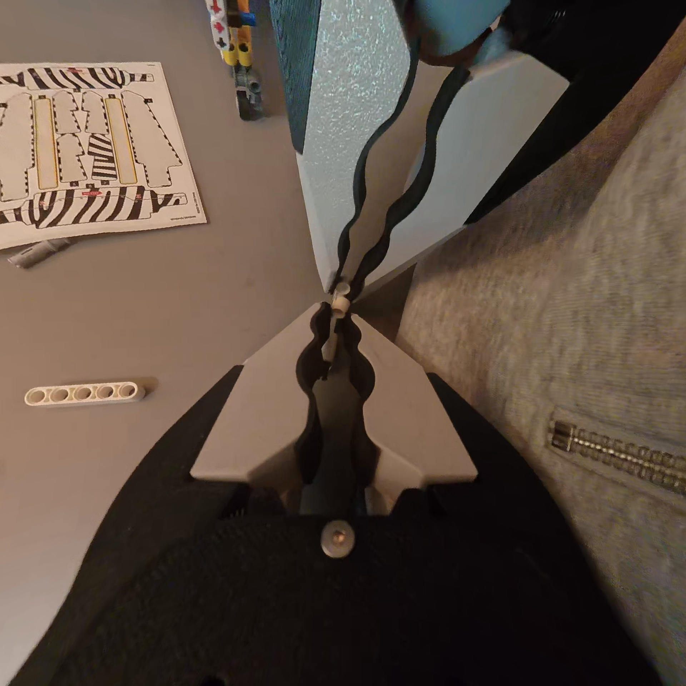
How far from the camera would you say the grey table at (155, 315) is in cm? No need to be exact.
Answer:
14
Judge whether the small white bush at (340, 304) lies more than 9 centimeters away from the camera.
Answer:
yes
Which is farther away in this picture, the white five-hole liftarm at (85, 393) or the zebra-striped sticker sheet at (89, 148)?
Answer:
zebra-striped sticker sheet
Figure out whether point (227, 151) or point (261, 344) is nearer the camera.
Answer:
point (261, 344)
